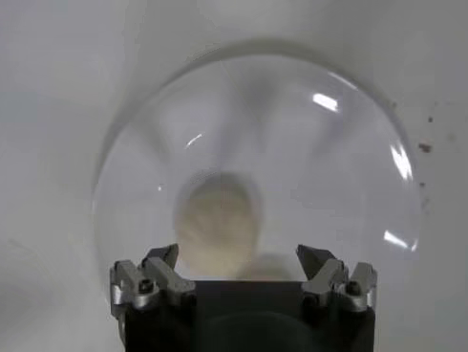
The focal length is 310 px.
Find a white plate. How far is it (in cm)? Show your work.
Position in the image: (262, 118)
Opposite edges: (111, 150), (419, 215)
Size in pixels = √((419 − 111)² + (215 − 150)²) = 315 px
Actual size ≈ 30.6 cm
Distance from the camera = focal length × actual size / size in pixels = 310 × 30.6 / 315 = 30.1 cm
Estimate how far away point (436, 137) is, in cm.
32.9
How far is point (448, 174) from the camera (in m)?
0.336
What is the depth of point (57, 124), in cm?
28.9
